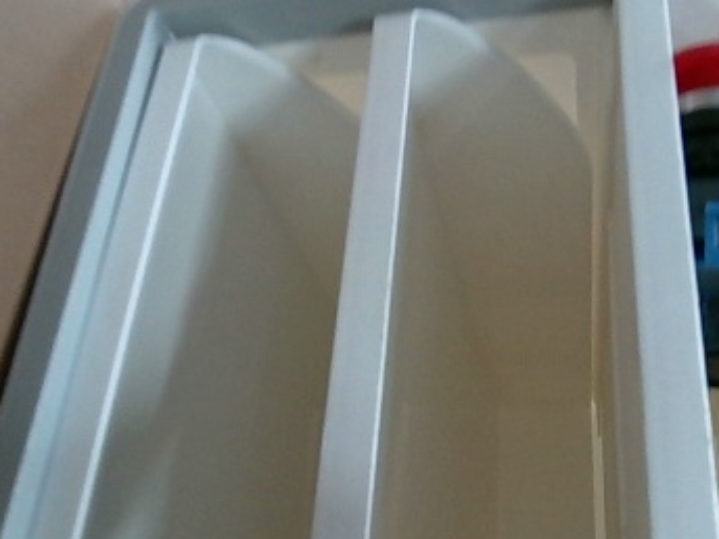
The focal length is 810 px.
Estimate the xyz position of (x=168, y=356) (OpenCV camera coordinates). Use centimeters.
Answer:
(-5.3, 2.4, 22.4)

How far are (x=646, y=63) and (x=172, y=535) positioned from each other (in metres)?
0.18

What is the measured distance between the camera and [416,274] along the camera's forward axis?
0.23 m

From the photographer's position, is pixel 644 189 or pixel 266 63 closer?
pixel 644 189

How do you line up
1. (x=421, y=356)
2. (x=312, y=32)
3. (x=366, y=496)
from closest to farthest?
1. (x=366, y=496)
2. (x=421, y=356)
3. (x=312, y=32)

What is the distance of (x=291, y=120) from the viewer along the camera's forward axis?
10.62 inches

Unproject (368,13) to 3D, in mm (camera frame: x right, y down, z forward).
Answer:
(3, -75, 240)

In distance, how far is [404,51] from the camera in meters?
0.23

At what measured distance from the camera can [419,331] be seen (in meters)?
0.22

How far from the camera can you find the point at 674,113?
0.607 ft

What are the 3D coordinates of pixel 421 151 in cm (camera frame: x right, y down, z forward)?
(1.8, -3.5, 24.4)

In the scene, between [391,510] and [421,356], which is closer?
[391,510]

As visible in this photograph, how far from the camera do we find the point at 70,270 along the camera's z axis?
204 millimetres

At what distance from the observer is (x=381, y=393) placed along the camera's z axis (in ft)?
0.58

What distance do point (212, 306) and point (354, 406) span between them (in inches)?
3.54

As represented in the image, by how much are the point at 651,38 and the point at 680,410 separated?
0.318 ft

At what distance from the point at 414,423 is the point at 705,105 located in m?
0.10

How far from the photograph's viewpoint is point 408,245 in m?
0.21

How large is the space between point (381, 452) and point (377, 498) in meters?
0.01

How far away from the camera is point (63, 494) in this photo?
0.596 ft

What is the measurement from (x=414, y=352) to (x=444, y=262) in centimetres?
6.6

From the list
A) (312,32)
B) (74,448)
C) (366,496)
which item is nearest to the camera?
(366,496)
